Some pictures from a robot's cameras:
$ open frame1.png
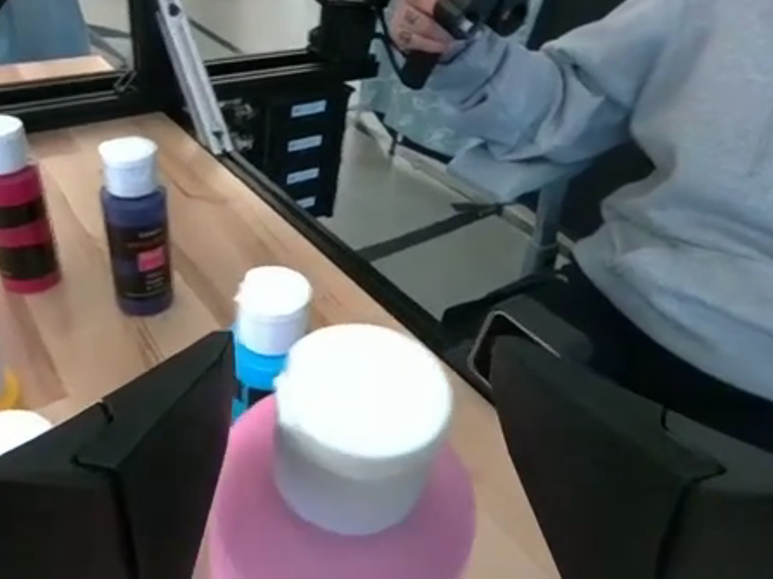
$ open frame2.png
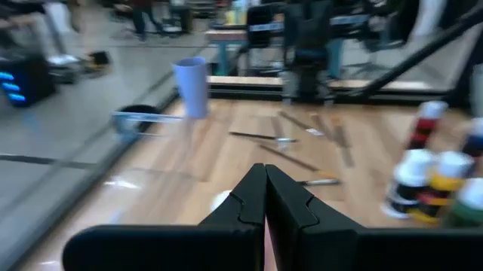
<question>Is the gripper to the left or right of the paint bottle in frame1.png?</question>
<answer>Right</answer>
